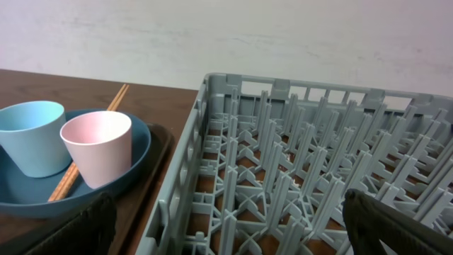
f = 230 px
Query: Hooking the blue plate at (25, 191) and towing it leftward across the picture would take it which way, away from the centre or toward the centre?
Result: Away from the centre
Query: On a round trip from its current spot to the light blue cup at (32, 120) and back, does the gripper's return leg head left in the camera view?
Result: No
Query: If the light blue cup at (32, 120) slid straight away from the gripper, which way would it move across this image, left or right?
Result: Left
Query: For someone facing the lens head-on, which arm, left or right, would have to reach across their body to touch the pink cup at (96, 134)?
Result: Left
